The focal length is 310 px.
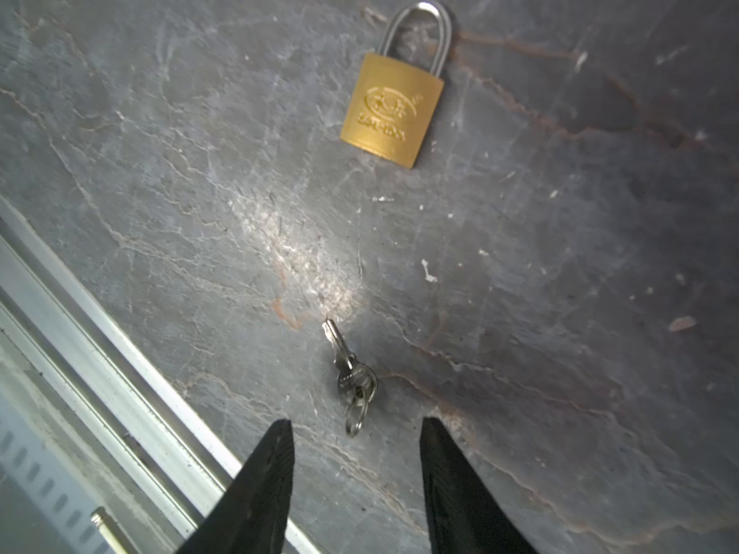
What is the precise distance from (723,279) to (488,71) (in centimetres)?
8.7

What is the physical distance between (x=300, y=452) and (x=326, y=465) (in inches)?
0.48

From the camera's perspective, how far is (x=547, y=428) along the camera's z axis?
110mm

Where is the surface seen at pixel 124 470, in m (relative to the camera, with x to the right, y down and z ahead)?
(-0.124, 0.091, 0.155)

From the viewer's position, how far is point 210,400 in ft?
0.446

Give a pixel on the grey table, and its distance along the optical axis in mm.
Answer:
(594,287), 99 mm

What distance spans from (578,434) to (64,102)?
0.752ft

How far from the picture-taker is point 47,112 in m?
0.124

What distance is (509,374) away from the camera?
109mm

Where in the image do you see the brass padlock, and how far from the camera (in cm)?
(394, 105), 8.9 cm

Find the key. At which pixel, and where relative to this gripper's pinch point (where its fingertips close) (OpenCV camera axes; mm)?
(343, 365), offset (-5, -15, 24)

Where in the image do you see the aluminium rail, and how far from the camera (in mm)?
(80, 336), 146 mm

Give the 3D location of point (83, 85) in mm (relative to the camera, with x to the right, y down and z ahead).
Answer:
(-116, -73, 118)

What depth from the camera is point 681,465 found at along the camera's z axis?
10.5 centimetres

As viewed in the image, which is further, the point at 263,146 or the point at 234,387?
the point at 234,387

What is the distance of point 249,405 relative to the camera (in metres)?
0.132

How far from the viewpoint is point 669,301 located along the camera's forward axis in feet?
0.314

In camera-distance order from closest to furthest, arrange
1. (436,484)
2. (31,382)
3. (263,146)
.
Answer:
(436,484) → (263,146) → (31,382)

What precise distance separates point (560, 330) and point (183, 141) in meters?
0.148

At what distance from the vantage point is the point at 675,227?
0.301 feet

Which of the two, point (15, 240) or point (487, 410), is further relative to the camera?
point (15, 240)
